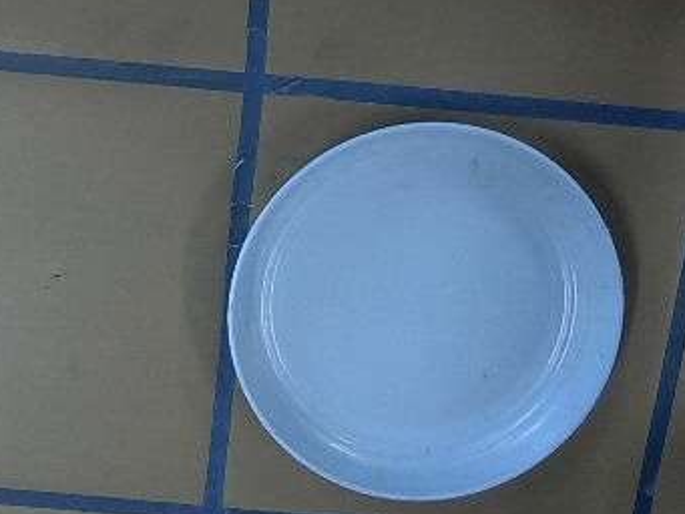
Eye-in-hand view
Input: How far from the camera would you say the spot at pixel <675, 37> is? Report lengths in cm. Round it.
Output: 49 cm
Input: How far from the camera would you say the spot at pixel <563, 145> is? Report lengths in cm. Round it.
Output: 49 cm
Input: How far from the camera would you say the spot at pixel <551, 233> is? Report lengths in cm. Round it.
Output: 50 cm
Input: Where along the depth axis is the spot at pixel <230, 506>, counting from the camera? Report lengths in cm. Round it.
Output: 52 cm
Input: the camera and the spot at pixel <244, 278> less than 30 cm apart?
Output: No
